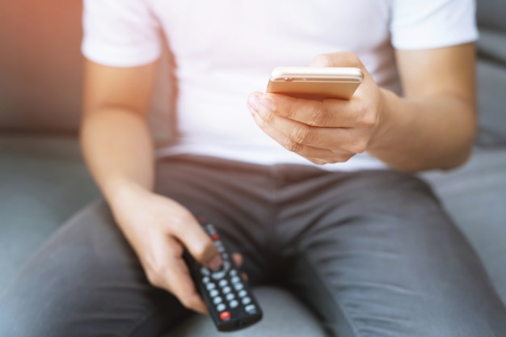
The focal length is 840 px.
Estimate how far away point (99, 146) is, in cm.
87.0
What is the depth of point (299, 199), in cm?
84.9
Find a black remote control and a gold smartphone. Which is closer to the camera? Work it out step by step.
Black remote control: at (225, 289), depth ≈ 76.5 cm
Gold smartphone: at (315, 82), depth ≈ 61.2 cm
Compare the depths: 61.2 < 76.5
Closer to the camera: gold smartphone
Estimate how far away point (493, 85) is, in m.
1.066
